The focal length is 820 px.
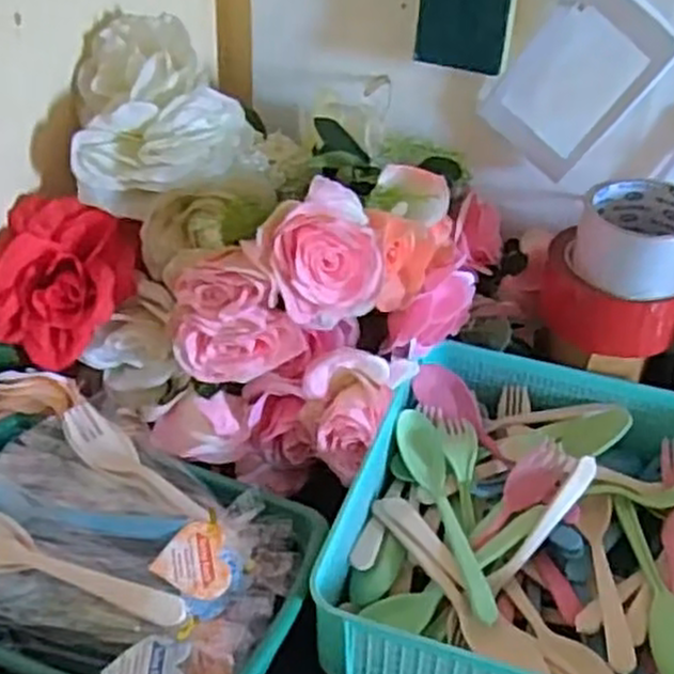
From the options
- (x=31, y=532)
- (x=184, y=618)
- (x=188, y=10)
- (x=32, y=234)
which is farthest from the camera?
(x=188, y=10)

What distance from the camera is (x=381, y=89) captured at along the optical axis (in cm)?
67.5

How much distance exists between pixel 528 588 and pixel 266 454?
19.6 cm

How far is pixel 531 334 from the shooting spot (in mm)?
635

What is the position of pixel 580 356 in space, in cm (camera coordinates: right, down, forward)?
(17.8, 1.4, 58.6)

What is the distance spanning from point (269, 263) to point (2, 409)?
22.8 cm

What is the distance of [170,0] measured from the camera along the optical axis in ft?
2.131

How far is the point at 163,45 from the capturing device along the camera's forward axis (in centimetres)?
54.7

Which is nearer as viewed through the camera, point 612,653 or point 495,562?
point 612,653

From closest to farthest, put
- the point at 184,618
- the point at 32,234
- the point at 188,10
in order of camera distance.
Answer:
the point at 184,618 → the point at 32,234 → the point at 188,10

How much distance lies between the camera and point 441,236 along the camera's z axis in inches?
23.57

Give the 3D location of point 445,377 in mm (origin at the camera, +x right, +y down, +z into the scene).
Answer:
(81, 30, 606)

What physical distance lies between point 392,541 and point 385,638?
0.284 ft

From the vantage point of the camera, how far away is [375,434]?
52.8 cm

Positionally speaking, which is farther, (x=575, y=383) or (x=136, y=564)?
(x=575, y=383)

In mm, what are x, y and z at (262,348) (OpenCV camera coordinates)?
(-47, 7, 520)

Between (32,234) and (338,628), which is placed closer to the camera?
(338,628)

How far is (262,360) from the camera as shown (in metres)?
0.521

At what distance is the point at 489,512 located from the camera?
0.531m

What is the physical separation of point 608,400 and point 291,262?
0.865 ft

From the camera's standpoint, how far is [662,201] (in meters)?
0.574

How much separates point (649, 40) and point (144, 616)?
0.484 metres

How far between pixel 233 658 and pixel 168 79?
1.186ft
